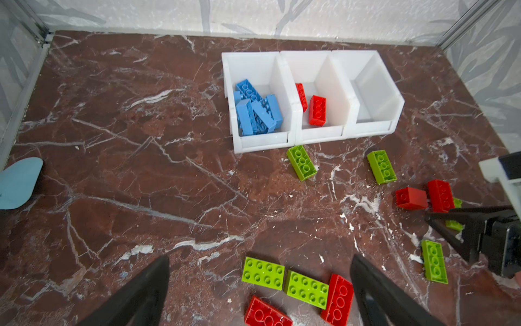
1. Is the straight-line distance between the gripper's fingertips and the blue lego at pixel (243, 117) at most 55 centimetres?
yes
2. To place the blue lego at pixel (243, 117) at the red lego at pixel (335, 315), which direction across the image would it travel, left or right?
right
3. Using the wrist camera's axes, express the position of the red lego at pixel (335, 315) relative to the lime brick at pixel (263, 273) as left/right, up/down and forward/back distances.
11.0 centimetres to the right, then 5.8 centimetres down, then 0.4 centimetres back
